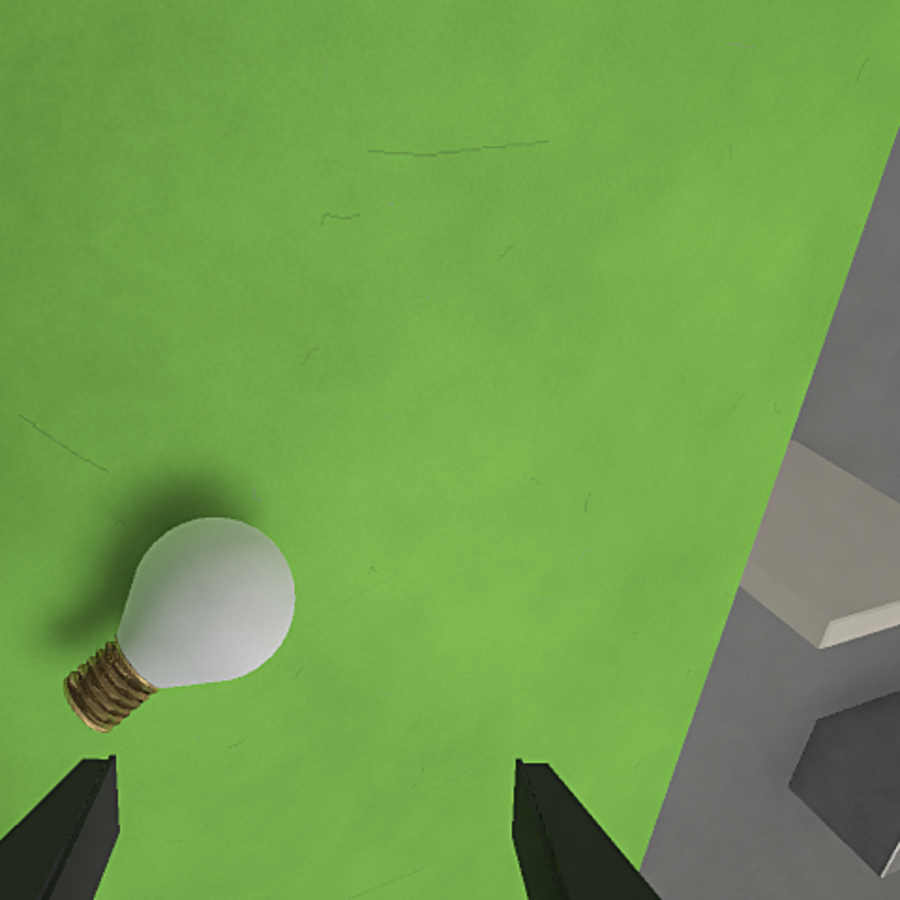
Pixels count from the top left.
<question>How does the arm need to move the fingertips, in the gripper frame, to reach the bulb seen at (x=188, y=619)? Round it.</question>
<answer>Left by 2 centimetres / up by 1 centimetre / forward by 3 centimetres.</answer>
<question>Shift the hand to face the spot at pixel (x=797, y=280): how much over and up or down? Round it.</question>
<answer>Right by 11 centimetres / up by 7 centimetres.</answer>
<question>How far does the spot at pixel (x=212, y=897) sit from the gripper fingertips? Round it.</question>
<answer>About 14 centimetres.</answer>
